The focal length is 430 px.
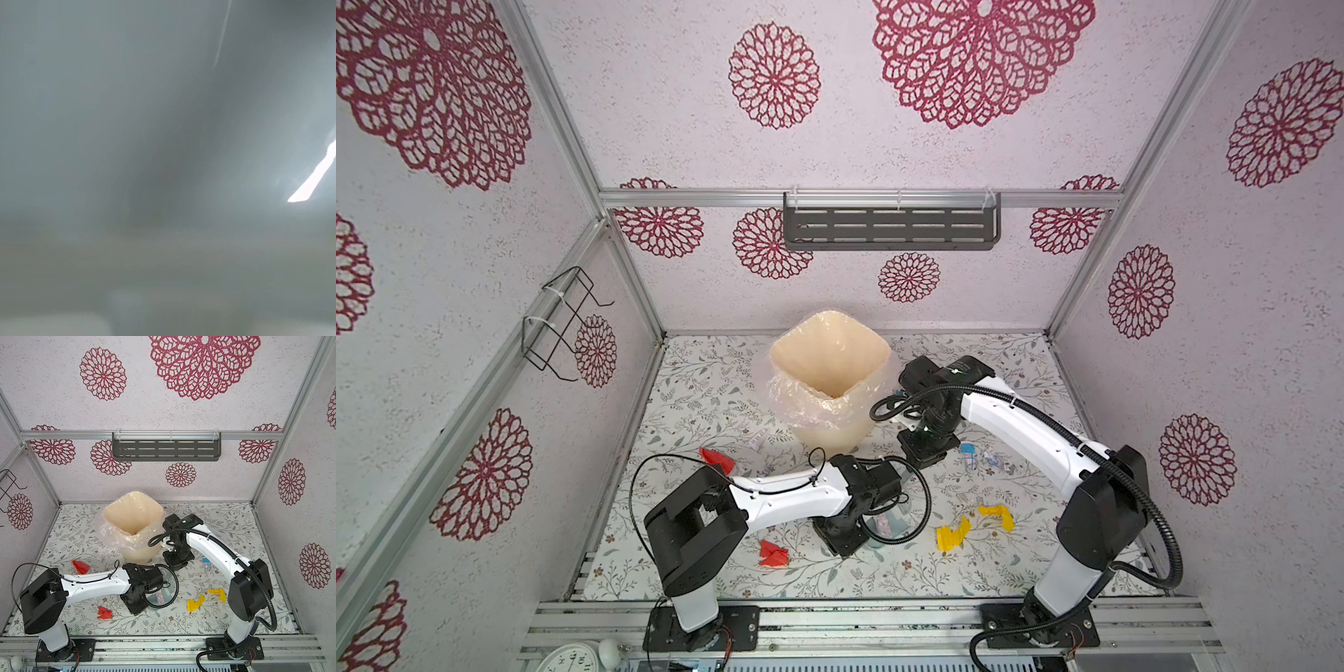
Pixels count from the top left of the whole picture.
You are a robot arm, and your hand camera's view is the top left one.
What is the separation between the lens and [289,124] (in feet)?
0.280

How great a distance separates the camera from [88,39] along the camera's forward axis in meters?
0.082

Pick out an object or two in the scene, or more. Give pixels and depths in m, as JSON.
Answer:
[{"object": "pale blue dustpan", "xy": [186, 124], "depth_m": 0.085}]

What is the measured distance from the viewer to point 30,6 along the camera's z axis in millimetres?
81

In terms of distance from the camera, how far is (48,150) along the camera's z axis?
0.086 metres

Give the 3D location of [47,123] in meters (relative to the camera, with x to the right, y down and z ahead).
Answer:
(-0.023, -0.007, 0.085)

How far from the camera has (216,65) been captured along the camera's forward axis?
8.3cm

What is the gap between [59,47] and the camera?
3.24 inches

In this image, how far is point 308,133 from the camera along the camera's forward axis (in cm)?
8.6

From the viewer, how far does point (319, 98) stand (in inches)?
3.30
